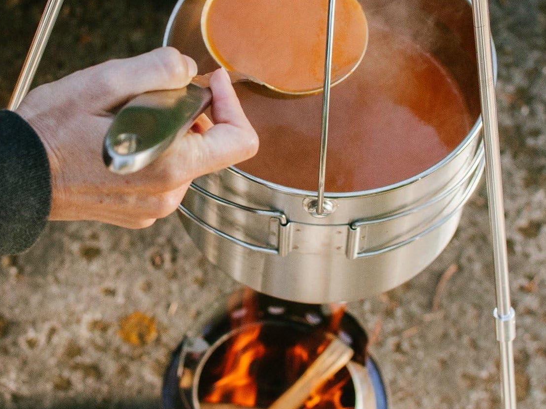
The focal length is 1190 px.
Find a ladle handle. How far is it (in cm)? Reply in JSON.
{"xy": [151, 126], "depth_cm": 57.1}
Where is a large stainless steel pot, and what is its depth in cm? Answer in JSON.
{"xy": [357, 219], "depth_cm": 66.8}
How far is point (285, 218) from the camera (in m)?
0.67
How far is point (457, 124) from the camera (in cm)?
78.9
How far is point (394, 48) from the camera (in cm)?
82.8
